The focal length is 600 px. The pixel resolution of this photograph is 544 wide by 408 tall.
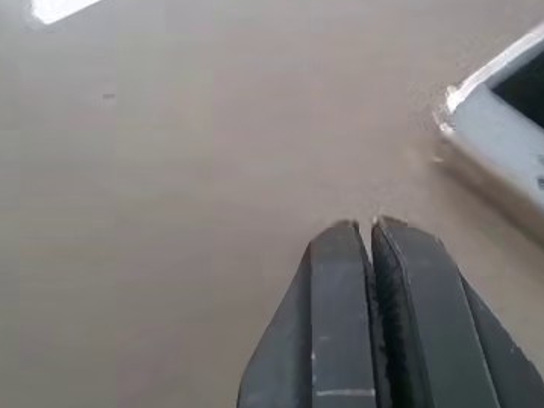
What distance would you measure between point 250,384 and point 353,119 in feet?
0.277

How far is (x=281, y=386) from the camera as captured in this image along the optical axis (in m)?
0.063

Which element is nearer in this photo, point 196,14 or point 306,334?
point 306,334

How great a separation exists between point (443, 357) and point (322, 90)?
3.55 inches

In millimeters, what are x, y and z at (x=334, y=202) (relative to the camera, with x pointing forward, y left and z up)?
(124, -13, 0)

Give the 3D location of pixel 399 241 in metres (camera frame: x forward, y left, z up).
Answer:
(0.081, -0.018, -0.005)

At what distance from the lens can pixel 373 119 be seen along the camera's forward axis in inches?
5.36

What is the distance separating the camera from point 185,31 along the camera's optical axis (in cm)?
15.4

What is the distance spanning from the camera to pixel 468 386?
0.060m

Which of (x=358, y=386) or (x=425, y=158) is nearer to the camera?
(x=358, y=386)

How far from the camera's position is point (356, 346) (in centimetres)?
6.5

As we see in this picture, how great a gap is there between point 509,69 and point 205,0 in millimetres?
81

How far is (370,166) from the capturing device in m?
0.129

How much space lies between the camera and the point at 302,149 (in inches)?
5.19

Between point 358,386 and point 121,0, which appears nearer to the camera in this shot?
point 358,386

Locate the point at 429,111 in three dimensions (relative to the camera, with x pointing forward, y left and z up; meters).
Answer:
(0.136, -0.036, 0.021)

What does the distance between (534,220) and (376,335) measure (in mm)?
67

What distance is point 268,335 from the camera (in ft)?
0.229

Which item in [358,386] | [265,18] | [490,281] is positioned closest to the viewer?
[358,386]

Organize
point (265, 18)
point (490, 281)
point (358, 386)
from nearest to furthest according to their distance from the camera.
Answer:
point (358, 386)
point (490, 281)
point (265, 18)

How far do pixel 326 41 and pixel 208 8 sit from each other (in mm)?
33

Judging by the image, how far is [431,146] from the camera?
0.430 feet
